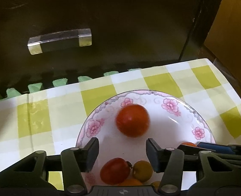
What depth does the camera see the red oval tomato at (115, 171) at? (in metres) roughly 0.160 m
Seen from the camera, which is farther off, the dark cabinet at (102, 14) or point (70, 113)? point (70, 113)
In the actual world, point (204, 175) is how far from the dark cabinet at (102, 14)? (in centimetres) roughly 21.5 cm
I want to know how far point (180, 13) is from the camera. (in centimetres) roughly 22.3 cm
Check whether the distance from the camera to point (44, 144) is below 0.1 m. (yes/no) no
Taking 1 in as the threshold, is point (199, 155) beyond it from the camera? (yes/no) yes
